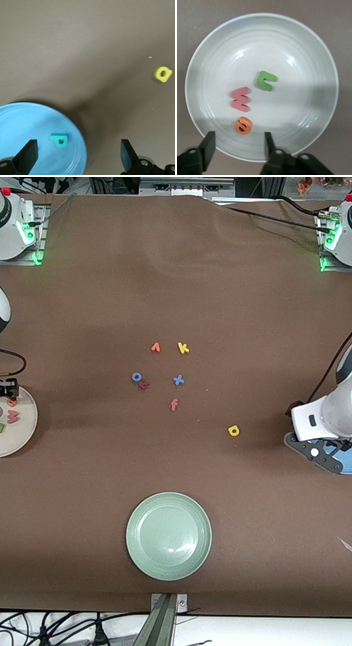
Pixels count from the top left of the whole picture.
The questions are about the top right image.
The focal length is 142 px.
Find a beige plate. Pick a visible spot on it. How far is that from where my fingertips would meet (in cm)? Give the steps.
Where the fingertips would meet: at (240, 139), depth ≈ 16.4 cm
Beige plate: at (303, 54), depth ≈ 18.4 cm
Forward = object depth − fingertip depth = 18.4 − 16.4 = 2.0 cm
Right of the fingertips ≈ 8.1 cm
Down from the fingertips ≈ -10.3 cm
Straight-line distance = √(forward² + right² + down²) = √(2.0² + 8.1² + (-10.3)²) = 13.3 cm
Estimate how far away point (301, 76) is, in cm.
19.4
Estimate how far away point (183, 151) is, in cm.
23.3
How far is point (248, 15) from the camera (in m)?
0.161
